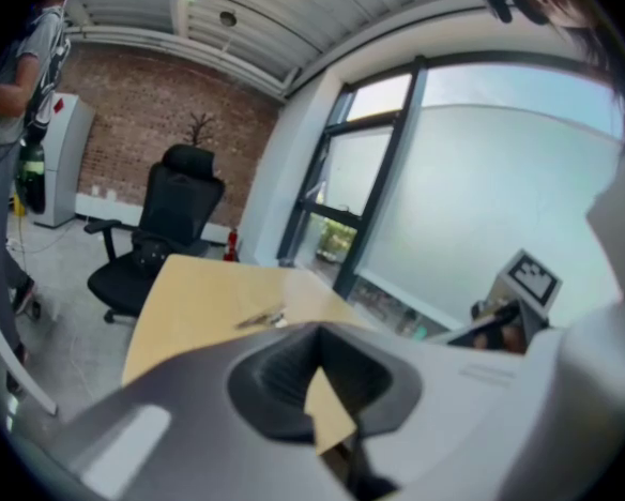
<question>distance from the clip at (262, 319) to the table at (187, 300)?
A) 0.19 meters
B) 0.80 meters
C) 0.39 meters
D) 0.09 meters</question>
<answer>A) 0.19 meters</answer>
<question>From this vantage point, how far off is the clip at (262, 319)?
A) 0.23 meters
B) 0.62 meters
C) 1.01 meters
D) 0.38 meters</question>
<answer>D) 0.38 meters</answer>
<question>Compared with point (232, 155), is the table at (187, 300) farther from the camera?
A) No
B) Yes</question>
<answer>A) No</answer>
<question>Who's farther from the camera here, point (290, 142) or point (248, 104)?
A) point (290, 142)
B) point (248, 104)</question>
<answer>B) point (248, 104)</answer>
<question>Point (324, 173): more than 2 meters from the lens or not?
A) Yes
B) No</question>
<answer>B) No</answer>
<question>Estimate the depth separation of point (300, 234) relative to point (212, 320).
A) 0.85 meters
B) 1.48 meters</question>
<answer>B) 1.48 meters</answer>
